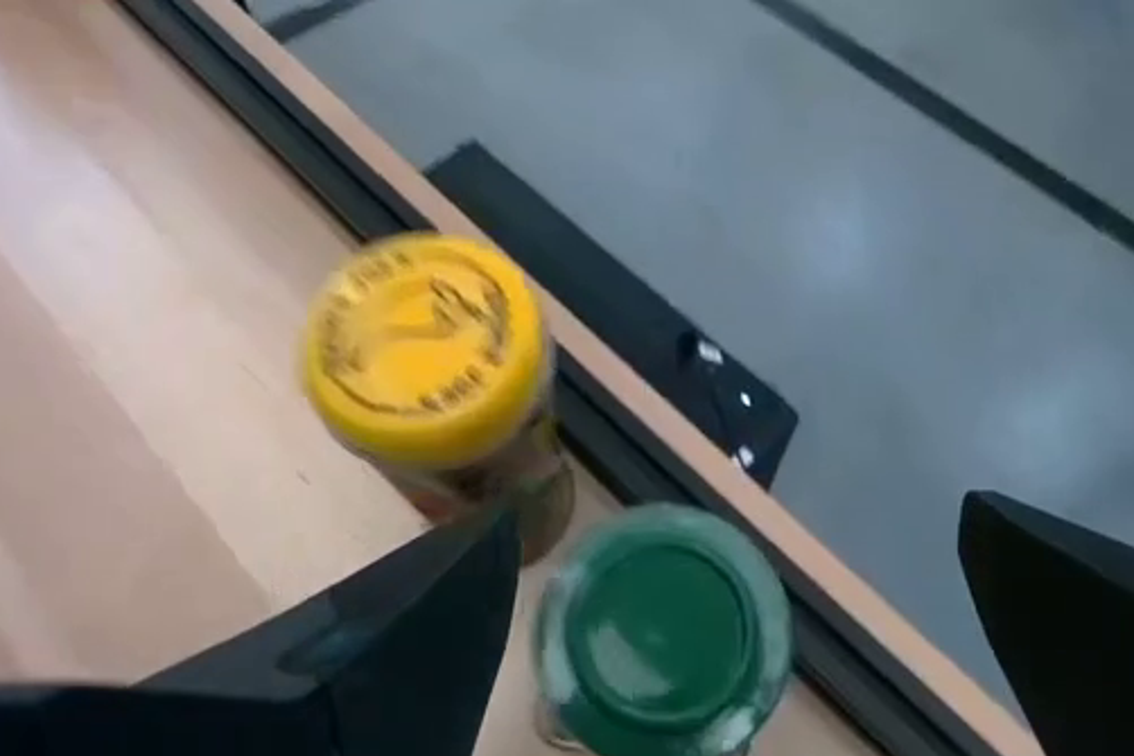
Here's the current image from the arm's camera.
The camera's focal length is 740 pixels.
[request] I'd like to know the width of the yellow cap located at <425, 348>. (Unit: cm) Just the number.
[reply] 4.9
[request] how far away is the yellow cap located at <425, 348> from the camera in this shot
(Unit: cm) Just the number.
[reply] 14.6
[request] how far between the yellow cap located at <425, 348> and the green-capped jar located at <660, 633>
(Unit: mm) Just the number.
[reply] 71
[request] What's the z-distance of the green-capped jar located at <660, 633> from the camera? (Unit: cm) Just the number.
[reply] 12.9
